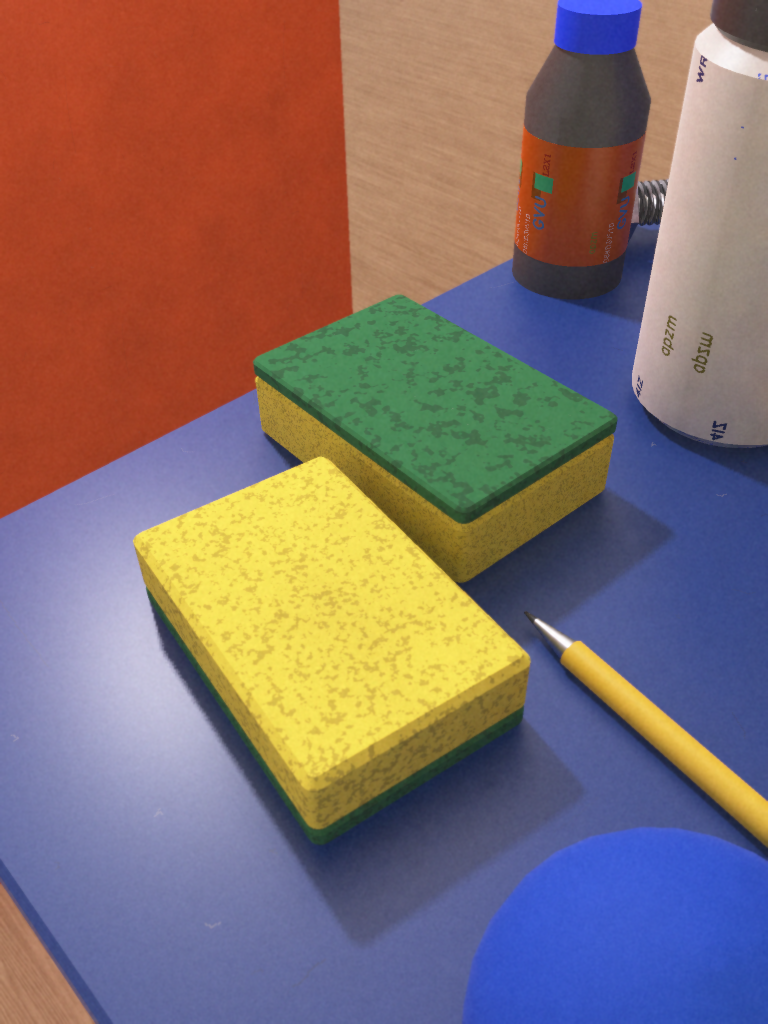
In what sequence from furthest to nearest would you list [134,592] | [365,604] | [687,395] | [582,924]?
1. [687,395]
2. [134,592]
3. [365,604]
4. [582,924]

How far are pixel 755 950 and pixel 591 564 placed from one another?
0.510 ft

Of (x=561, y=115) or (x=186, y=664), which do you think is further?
(x=561, y=115)

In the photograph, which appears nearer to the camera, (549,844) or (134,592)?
(549,844)

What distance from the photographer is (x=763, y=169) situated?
9.99 inches

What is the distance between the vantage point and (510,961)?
14.3cm

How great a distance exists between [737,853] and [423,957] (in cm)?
7.7

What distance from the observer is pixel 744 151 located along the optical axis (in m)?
0.254

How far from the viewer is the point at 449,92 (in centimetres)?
264.8

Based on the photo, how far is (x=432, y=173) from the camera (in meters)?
2.233

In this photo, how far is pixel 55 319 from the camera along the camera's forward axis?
2.239 ft

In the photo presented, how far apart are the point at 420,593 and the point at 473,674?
0.028 m

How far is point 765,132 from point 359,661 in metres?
0.174

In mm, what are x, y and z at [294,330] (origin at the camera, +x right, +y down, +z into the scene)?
(-81, -165, 857)

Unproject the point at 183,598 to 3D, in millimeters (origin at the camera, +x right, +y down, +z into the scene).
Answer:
(-50, 22, 237)

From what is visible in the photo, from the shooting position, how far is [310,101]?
74.6cm

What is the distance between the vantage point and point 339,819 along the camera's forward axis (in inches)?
8.37
